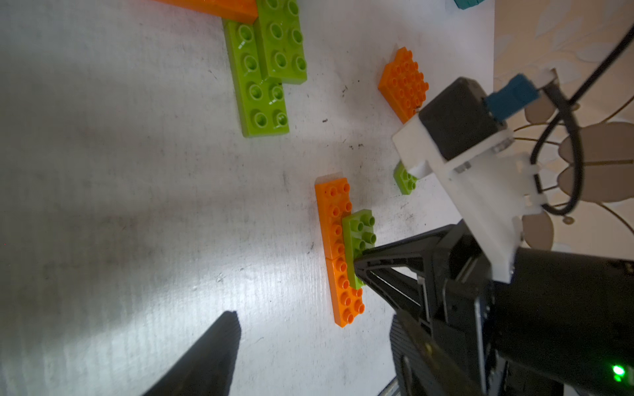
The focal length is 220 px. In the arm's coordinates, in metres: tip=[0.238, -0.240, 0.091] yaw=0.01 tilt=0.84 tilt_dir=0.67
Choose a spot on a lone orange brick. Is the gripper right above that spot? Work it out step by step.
Lone orange brick: pixel (405, 86)
Spot straight below the gripper: (242, 276)
Gap right in the image ≈ 0.183 m
Gap up in the image ≈ 0.171 m
Image right, in the arm's axes = (cos(yaw), sin(yaw)) = (cos(0.01), sin(0.01)) = (1.000, 0.010)
Image up, in the arm's axes = (-sin(yaw), cos(yaw)) = (-0.010, 1.000)
Move = gap right * image right + gap up * image up = 0.183 * (1.000, 0.010) + 0.171 * (-0.010, 1.000) = (0.181, 0.173) m
Goal = tip + move = (0.238, -0.240) + (0.181, 0.173) = (0.419, -0.067) m
Length of the move = sqrt(0.181^2 + 0.173^2) = 0.250 m
Lined up (within 0.02 m)? 0.250 >= 0.02, so no
